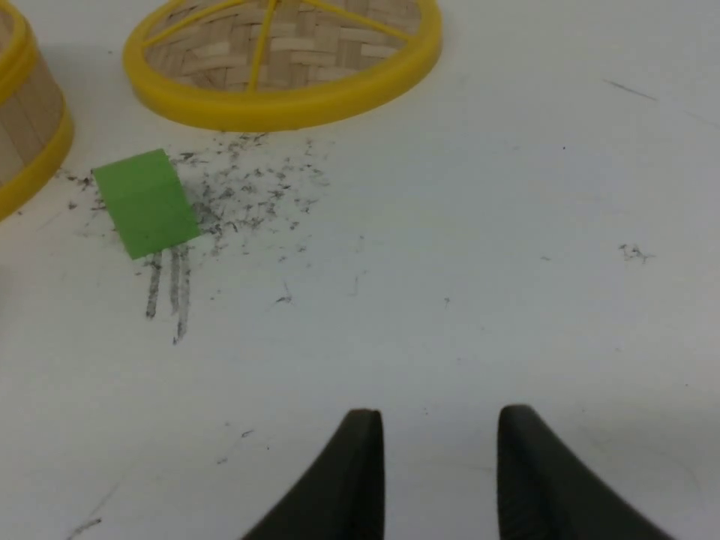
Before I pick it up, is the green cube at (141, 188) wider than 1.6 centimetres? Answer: Yes.
